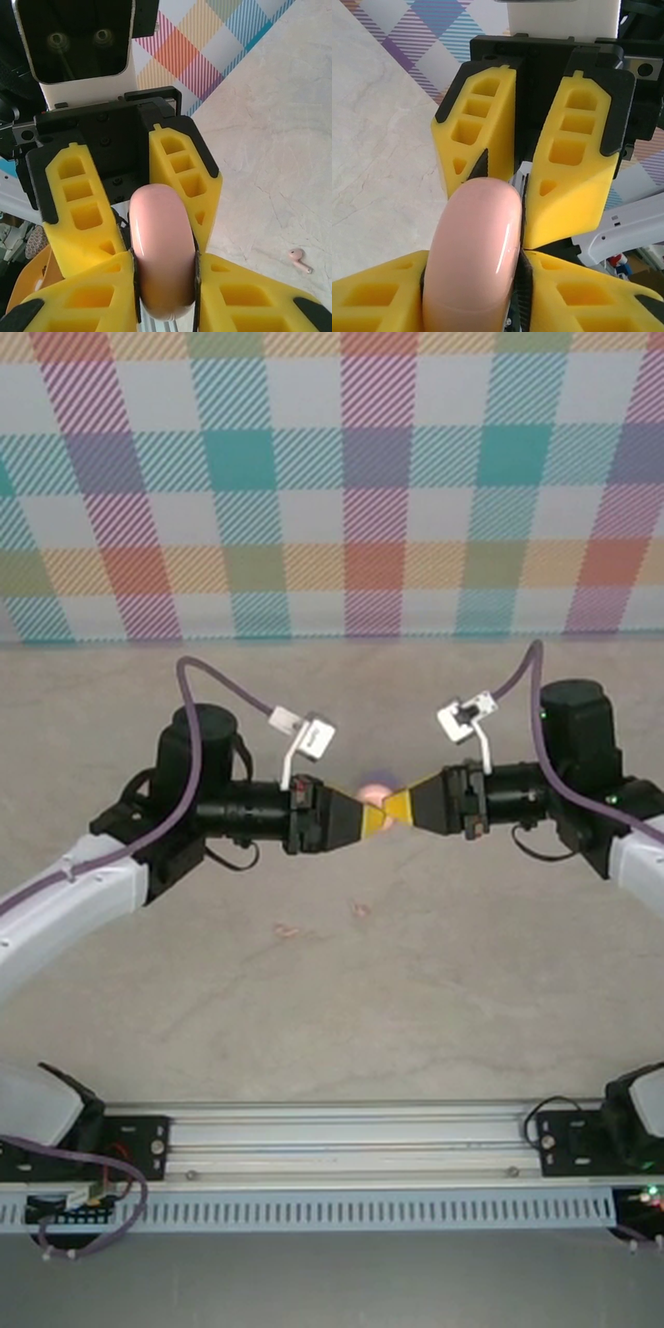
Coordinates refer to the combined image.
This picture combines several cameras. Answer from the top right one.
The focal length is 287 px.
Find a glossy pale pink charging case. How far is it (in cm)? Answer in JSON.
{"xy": [474, 238], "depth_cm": 6.4}
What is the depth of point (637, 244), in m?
0.392
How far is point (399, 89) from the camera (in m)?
0.565
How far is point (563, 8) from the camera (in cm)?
12.4
